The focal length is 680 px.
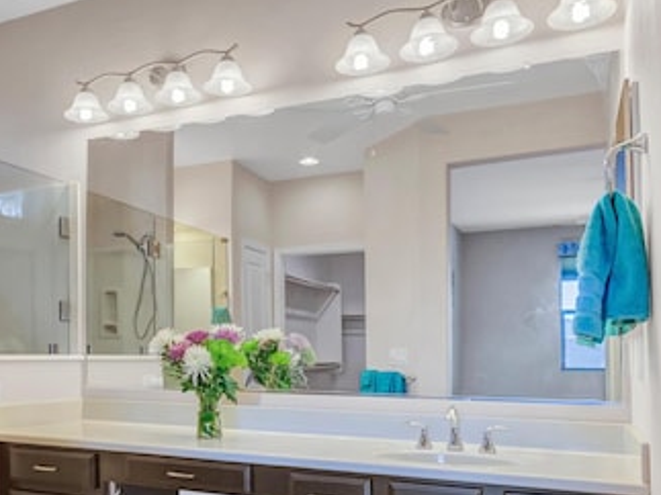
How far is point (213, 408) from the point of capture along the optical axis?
8.56ft

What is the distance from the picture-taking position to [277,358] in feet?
9.08

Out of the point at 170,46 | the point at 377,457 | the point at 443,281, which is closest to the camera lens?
the point at 377,457

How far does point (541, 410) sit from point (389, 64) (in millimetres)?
1421

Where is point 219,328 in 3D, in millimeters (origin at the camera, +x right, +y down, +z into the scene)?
(-460, 336, 2761)

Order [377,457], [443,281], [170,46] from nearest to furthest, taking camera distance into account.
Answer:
1. [377,457]
2. [443,281]
3. [170,46]

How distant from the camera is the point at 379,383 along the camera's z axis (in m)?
2.65

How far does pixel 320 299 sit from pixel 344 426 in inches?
20.6

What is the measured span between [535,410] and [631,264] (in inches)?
34.4

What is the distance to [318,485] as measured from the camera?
2.11 metres

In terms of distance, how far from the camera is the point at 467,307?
258cm

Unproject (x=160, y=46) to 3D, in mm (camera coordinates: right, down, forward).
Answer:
(-800, -923, 3223)

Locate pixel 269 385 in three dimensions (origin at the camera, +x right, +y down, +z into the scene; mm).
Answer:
(-259, 581, 2789)

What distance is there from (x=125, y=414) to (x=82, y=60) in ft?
5.74

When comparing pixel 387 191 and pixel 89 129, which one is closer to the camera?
pixel 387 191

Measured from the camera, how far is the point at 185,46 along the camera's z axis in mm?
3183

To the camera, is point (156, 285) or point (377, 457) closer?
point (377, 457)

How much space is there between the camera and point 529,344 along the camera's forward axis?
8.22 feet

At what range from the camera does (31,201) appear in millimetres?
3163

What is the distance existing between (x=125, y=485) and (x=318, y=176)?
57.8 inches

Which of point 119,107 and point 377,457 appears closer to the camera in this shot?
point 377,457

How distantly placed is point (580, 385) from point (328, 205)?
3.75 feet

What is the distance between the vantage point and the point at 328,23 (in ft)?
9.69
